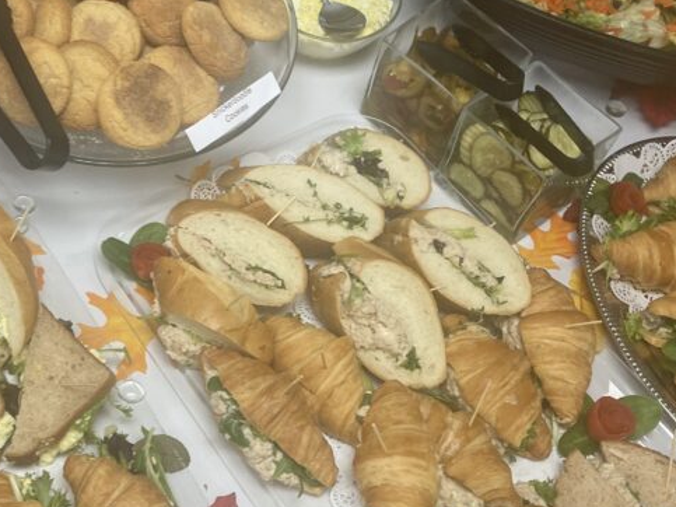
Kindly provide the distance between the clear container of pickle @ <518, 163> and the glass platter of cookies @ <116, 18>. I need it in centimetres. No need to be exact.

Roughly 35 centimeters

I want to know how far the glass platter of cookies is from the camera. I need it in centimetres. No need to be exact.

Roughly 99 centimeters

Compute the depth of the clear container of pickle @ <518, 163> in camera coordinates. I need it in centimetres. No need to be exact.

Roughly 102 centimeters

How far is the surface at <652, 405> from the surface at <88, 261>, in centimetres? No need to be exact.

Roughly 46 centimeters

